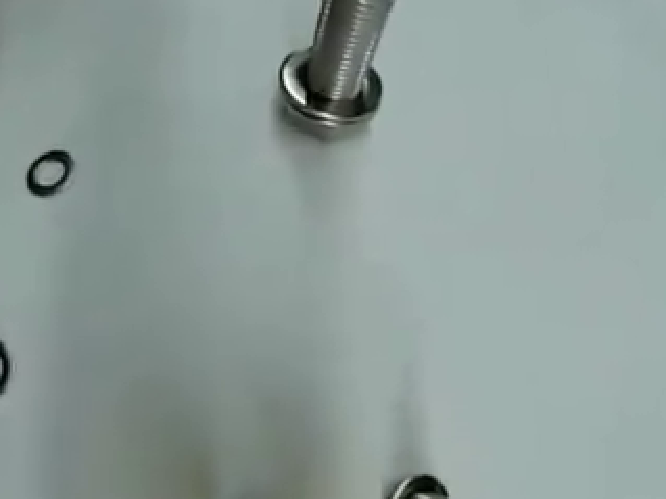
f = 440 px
Q1. Depth to the surface at column 416, row 458, please.
A1. The surface at column 416, row 458 sits about 12.7 cm away.

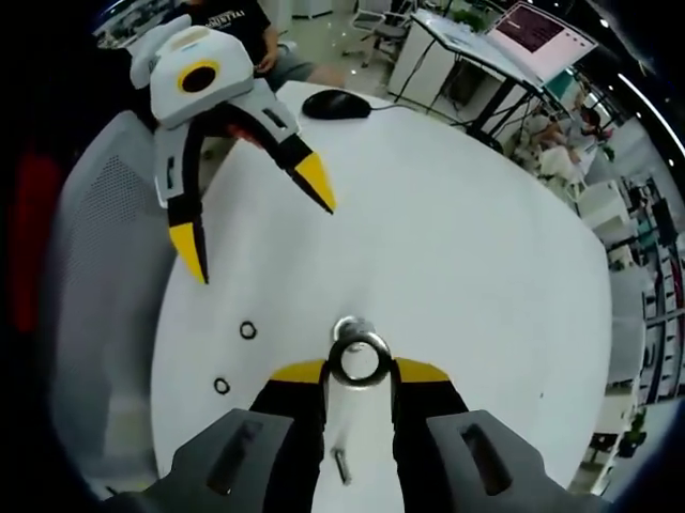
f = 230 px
Q2. Depth to the surface at column 461, row 108, please.
A2. The surface at column 461, row 108 sits about 154.1 cm away.

